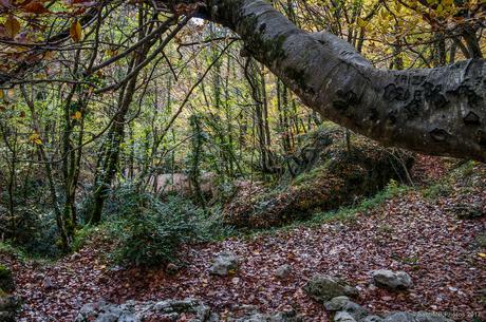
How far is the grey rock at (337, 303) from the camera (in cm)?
380.1
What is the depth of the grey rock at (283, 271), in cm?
479.7
